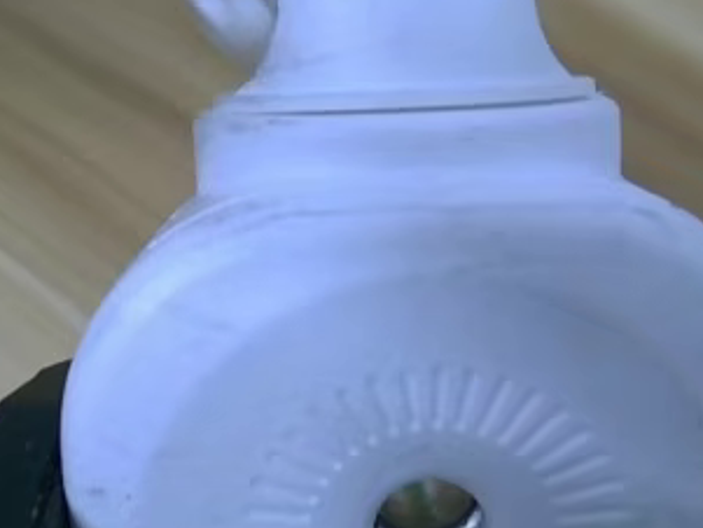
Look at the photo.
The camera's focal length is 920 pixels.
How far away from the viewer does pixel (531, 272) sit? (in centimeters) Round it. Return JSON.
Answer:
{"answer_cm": 7}
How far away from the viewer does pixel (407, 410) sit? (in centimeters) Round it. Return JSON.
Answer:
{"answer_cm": 7}
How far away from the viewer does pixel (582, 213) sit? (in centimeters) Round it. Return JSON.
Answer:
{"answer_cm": 7}
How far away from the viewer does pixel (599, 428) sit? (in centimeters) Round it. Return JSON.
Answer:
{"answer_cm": 7}
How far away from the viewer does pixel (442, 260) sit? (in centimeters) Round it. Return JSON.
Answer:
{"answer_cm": 7}
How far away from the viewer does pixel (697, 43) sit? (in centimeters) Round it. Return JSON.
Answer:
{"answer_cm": 22}
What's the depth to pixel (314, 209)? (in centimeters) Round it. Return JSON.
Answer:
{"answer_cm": 7}
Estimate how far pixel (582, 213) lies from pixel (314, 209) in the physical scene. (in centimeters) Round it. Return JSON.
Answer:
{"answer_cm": 2}
